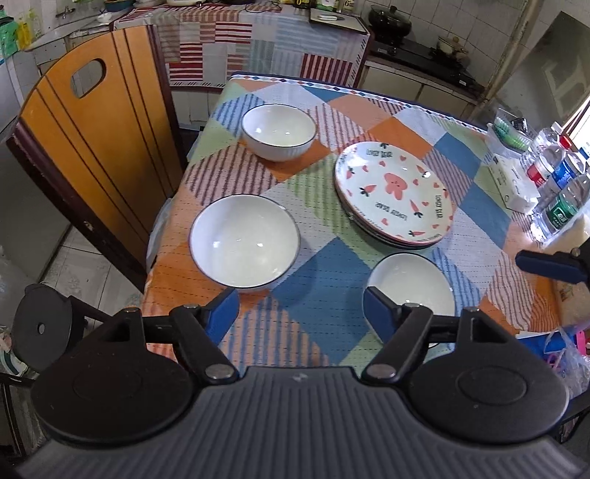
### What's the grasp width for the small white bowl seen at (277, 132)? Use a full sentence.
For the small white bowl seen at (277, 132), the width is 0.114 metres.

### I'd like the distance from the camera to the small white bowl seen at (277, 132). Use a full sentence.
From the look of it, the small white bowl seen at (277, 132) is 0.445 metres from the camera.

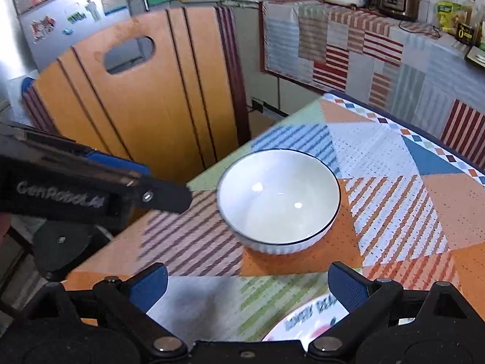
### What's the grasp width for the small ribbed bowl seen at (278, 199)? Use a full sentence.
For the small ribbed bowl seen at (278, 199), the width is 0.115 metres.

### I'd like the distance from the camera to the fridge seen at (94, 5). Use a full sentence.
From the look of it, the fridge seen at (94, 5) is 0.694 metres from the camera.

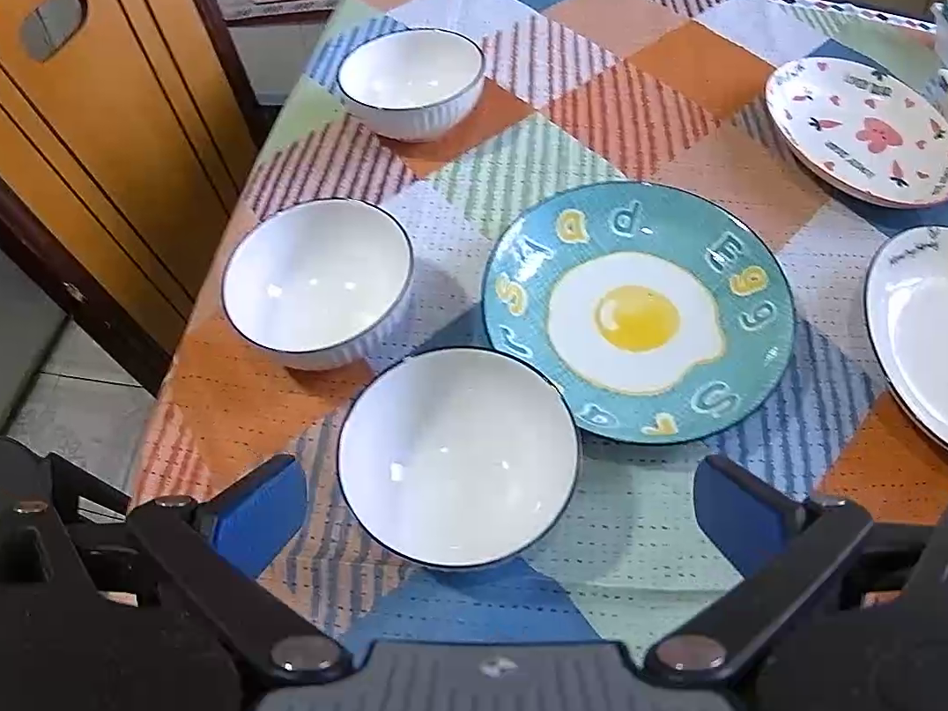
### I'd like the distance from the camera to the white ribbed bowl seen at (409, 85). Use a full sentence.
From the look of it, the white ribbed bowl seen at (409, 85) is 0.537 metres from the camera.

